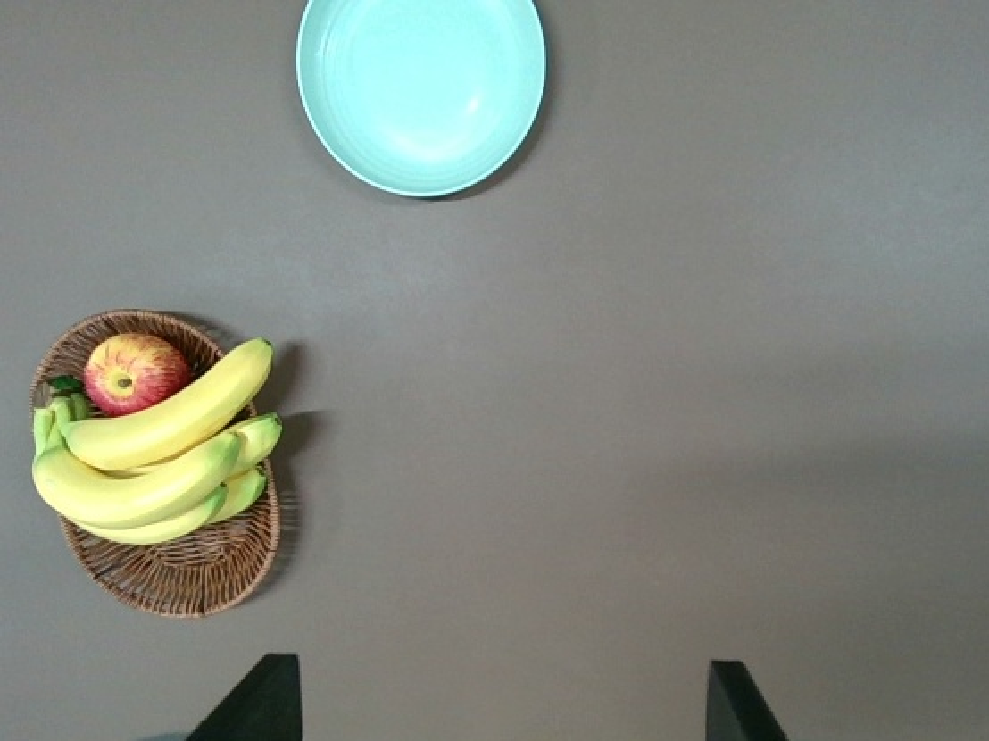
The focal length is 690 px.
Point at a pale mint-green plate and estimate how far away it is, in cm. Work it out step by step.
Position in the image: (422, 90)
Edges: (302, 99), (541, 99)
Span in the image = 541 - 302 = 239 px
Real span ~ 19.2 cm
Distance from the camera = focal length * real span / span in the image = 690 * 19.2 / 239 = 55.4 cm
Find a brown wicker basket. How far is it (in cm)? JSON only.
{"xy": [166, 581], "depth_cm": 64.4}
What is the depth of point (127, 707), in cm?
69.4
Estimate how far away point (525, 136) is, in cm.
56.9
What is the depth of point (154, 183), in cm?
59.0
